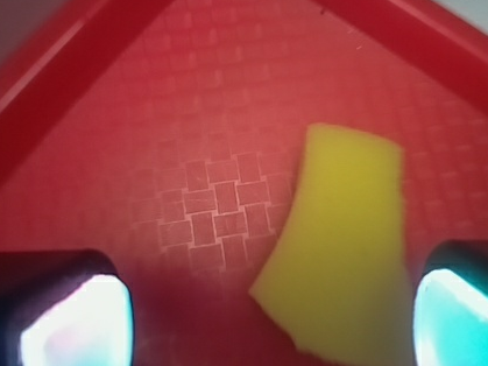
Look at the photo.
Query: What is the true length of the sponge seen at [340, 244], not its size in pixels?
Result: 0.057 m
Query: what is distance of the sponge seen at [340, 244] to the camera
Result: 0.092 m
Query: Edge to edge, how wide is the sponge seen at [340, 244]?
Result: 0.032 m
